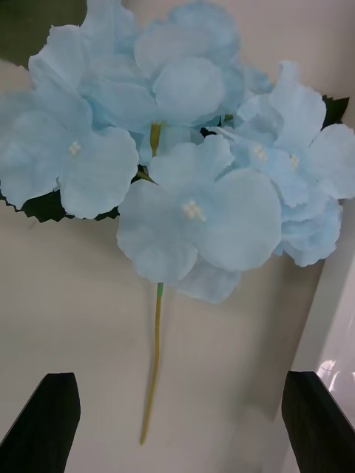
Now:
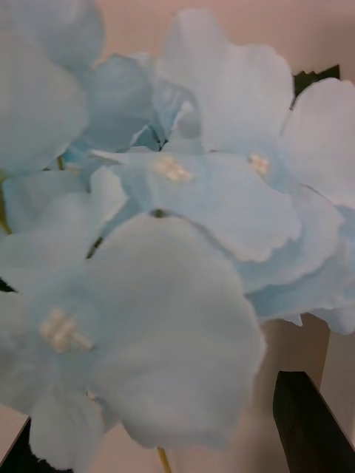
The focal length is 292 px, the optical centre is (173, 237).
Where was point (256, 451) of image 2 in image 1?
[270, 320]
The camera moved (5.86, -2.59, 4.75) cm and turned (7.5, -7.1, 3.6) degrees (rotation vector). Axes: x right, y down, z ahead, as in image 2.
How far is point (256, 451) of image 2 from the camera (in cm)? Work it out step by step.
Same point in image 1: (270, 320)
Lens distortion: too large to triangulate
Estimated depth ≈ 14.3 cm
